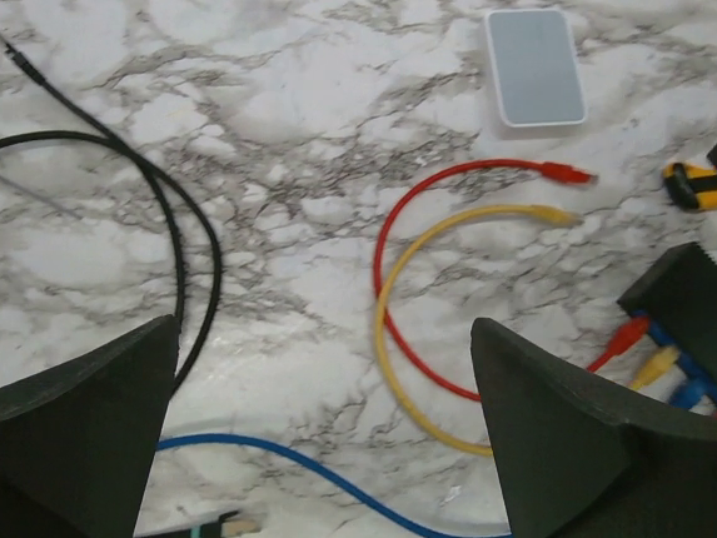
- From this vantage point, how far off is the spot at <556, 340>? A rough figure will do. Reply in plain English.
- Close to 37 cm.
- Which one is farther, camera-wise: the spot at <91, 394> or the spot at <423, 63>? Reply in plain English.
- The spot at <423, 63> is farther.
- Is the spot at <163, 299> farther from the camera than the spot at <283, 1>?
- No
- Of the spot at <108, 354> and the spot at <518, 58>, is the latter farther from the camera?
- Yes
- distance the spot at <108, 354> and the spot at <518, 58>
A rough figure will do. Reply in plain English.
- They're about 38 cm apart.
